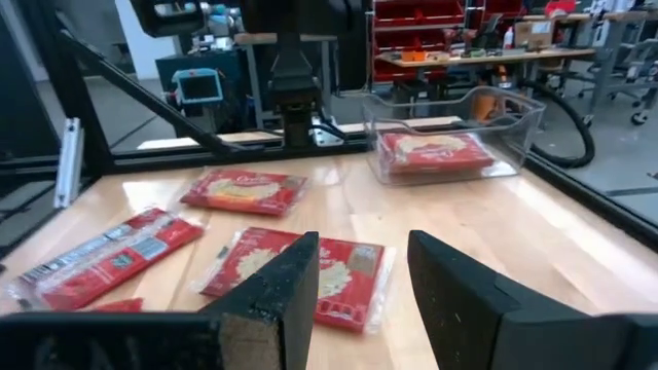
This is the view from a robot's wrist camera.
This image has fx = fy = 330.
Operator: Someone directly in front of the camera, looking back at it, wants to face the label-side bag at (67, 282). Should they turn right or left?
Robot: right
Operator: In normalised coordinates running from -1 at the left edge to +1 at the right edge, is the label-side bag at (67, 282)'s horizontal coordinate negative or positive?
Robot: negative
